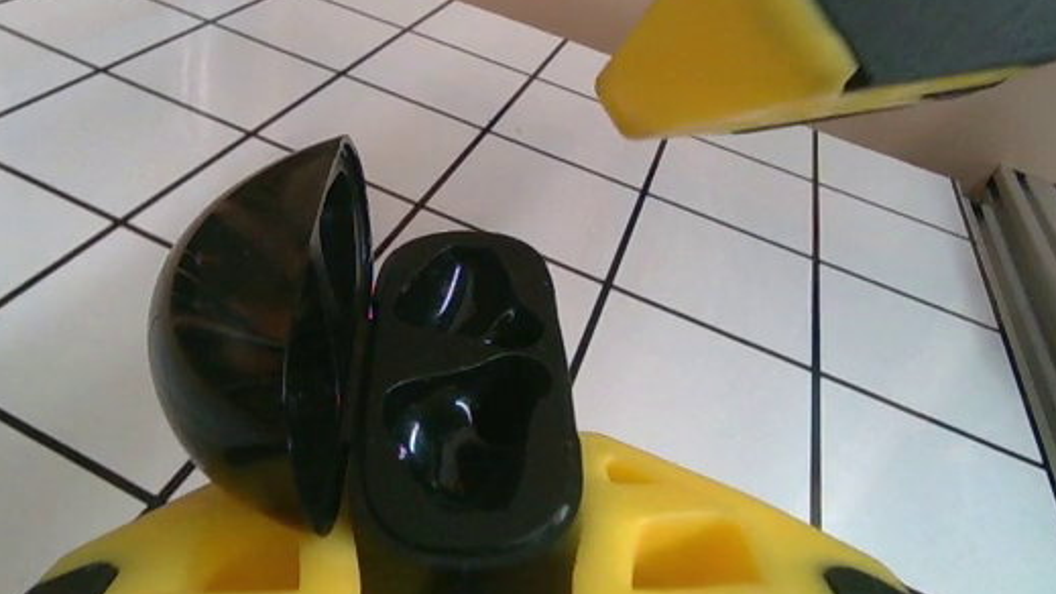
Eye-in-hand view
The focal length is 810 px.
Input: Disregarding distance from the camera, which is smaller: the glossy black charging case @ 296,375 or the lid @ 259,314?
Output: The lid
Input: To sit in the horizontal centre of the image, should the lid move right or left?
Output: Right
